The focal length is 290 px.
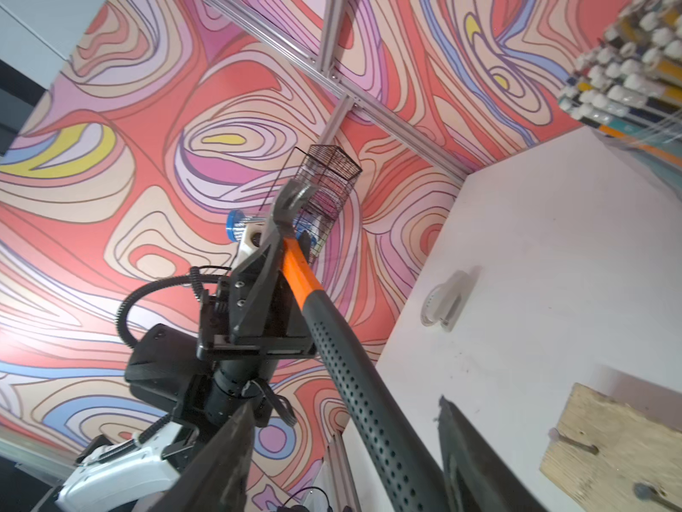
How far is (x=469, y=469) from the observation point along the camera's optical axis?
0.237 feet

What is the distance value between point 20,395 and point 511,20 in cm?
110.5

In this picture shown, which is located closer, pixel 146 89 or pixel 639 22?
pixel 639 22

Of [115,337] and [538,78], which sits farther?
[115,337]

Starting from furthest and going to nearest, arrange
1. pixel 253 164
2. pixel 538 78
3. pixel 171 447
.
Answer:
pixel 253 164 > pixel 538 78 > pixel 171 447

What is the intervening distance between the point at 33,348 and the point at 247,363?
0.659m

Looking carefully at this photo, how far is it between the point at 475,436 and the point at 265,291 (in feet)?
0.580

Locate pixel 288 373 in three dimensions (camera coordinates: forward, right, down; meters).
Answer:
(0.726, -0.132, 0.276)

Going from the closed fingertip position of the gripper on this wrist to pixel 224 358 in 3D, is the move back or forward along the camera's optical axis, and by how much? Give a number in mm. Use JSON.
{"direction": "forward", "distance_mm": 144}

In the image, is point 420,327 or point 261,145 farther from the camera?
point 261,145

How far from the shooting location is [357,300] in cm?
74.6

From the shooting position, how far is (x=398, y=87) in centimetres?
65.6

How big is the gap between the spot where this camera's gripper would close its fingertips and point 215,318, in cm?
17.3

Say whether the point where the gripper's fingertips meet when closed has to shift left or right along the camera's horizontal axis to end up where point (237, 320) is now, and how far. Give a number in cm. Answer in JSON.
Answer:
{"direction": "left", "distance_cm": 8.5}

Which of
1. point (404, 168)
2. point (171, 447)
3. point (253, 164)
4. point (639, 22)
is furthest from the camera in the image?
point (404, 168)

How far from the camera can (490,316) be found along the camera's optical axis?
0.446 m

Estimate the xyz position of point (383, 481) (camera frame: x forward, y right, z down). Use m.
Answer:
(0.099, 0.015, 0.073)

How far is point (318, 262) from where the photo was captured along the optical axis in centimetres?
72.3

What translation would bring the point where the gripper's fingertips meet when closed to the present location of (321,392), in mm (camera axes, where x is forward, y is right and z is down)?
(648, -55, 278)

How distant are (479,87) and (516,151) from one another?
0.171 meters

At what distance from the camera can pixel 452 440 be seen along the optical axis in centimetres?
8.3

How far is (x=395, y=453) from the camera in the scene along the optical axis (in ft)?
0.325

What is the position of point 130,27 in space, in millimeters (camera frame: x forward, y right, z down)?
(642, -463, -470)

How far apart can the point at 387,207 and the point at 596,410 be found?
0.587 meters

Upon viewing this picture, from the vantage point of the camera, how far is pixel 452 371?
464 mm

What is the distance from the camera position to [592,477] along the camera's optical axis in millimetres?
212

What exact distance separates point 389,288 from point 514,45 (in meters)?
0.524
